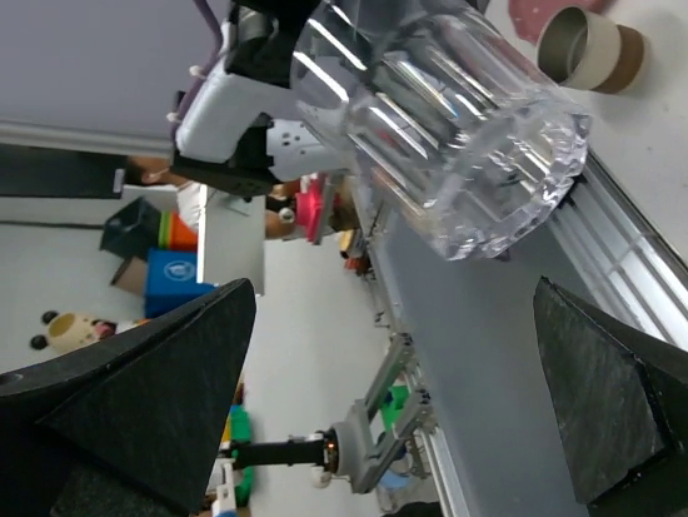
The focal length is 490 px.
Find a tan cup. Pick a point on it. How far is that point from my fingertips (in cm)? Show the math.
Where the fingertips would meet: pixel (392, 286), depth: about 14.9 cm
Tan cup: pixel (598, 43), depth: about 44.3 cm
Ahead = object depth - fingertip depth = 44.3 - 14.9 = 29.4 cm
Right of the fingertips: about 17.7 cm
Down from the fingertips: about -18.4 cm
Straight-line distance = sqrt(ahead^2 + right^2 + down^2) = sqrt(29.4^2 + 17.7^2 + (-18.4)^2) = 38.9 cm
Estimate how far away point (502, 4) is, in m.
0.726
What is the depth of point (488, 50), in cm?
17.3
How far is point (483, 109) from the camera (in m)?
0.158
